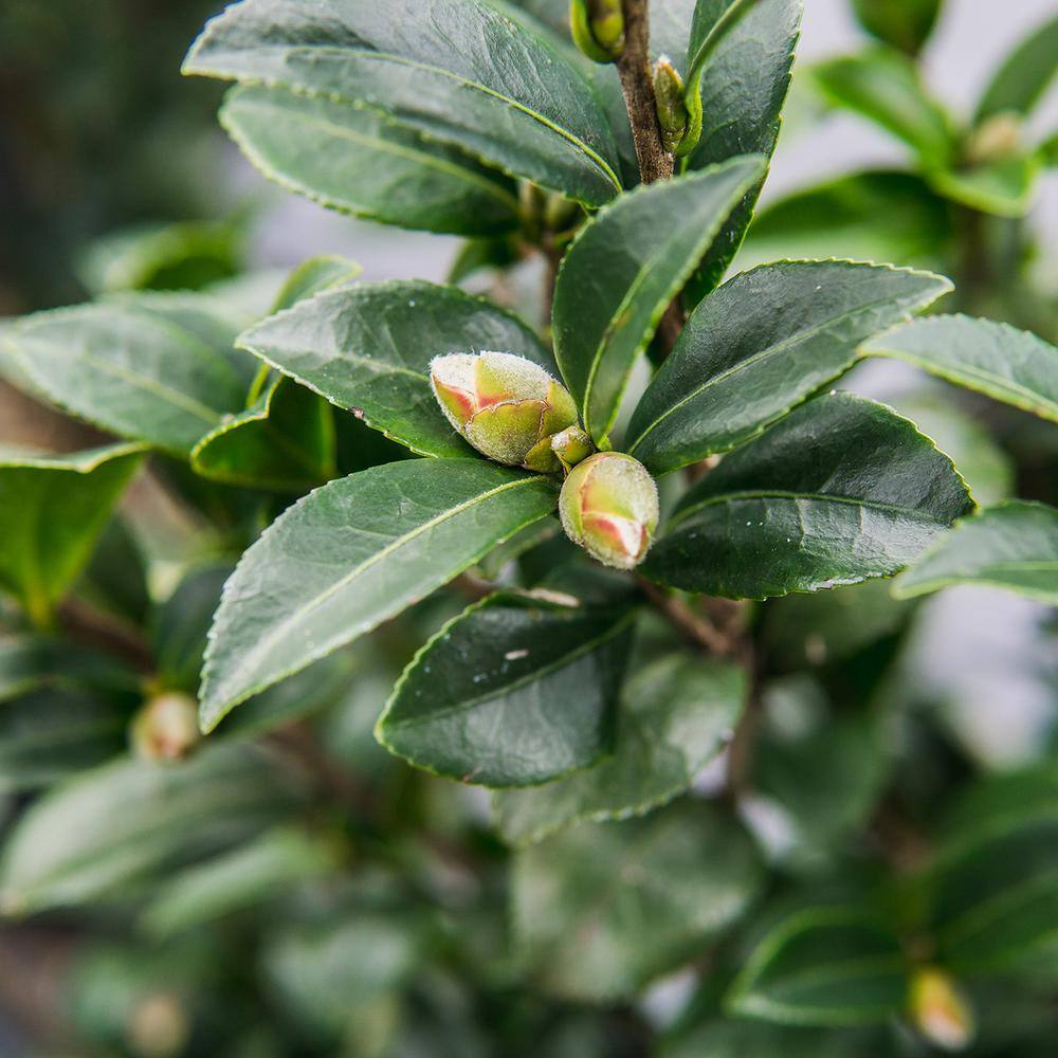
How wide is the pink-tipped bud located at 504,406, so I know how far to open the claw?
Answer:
0.5 inches
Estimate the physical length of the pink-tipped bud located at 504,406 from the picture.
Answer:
0.8 inches
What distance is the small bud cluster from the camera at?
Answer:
7.8 inches
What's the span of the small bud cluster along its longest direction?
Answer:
1.4 inches
